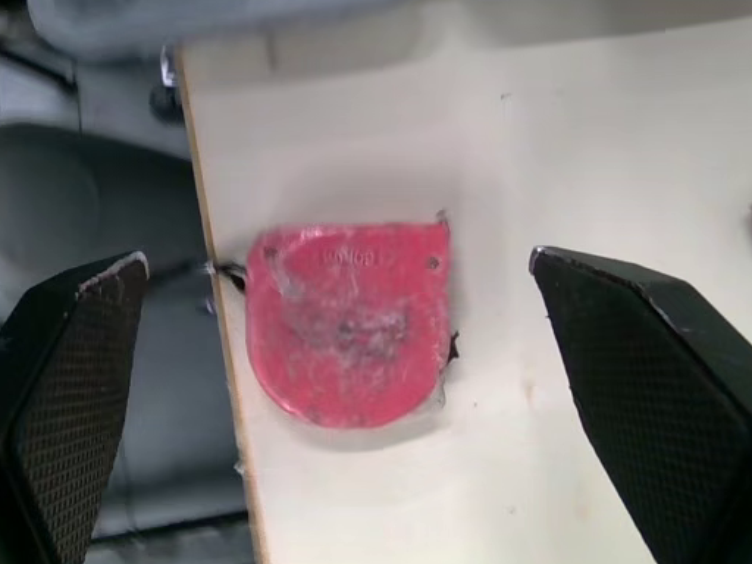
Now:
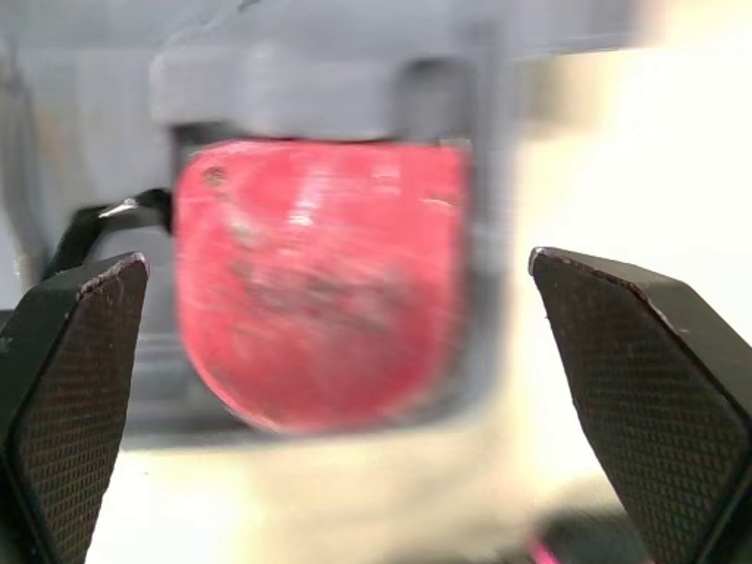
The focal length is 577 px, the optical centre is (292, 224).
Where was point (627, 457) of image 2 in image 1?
on the gripper
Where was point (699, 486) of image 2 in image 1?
on the gripper
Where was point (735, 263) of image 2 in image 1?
out of view
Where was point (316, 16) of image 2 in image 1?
out of view
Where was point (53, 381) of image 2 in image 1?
on the gripper
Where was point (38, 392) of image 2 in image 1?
on the gripper
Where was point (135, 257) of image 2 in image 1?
on the gripper
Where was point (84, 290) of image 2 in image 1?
on the gripper
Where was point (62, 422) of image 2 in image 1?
on the gripper
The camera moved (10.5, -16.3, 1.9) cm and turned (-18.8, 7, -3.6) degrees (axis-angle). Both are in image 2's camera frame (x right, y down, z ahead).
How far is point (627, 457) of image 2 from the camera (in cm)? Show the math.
In image 1: it moves with the camera, so can't triangulate
Estimated depth: about 7.4 cm
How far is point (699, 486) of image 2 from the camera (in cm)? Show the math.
In image 1: it moves with the camera, so can't triangulate
Estimated depth: about 6.2 cm
